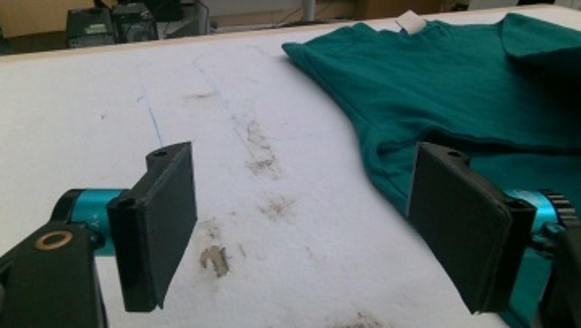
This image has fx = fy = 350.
- Of the point at column 78, row 149 and the point at column 152, row 62, which lies nearer to the camera?
- The point at column 78, row 149
- Of the point at column 238, row 118 and the point at column 225, row 185, which lies nearer to the camera?
- The point at column 225, row 185
- Of the point at column 70, row 176 and the point at column 258, row 89, which lies nearer to the camera?
- The point at column 70, row 176
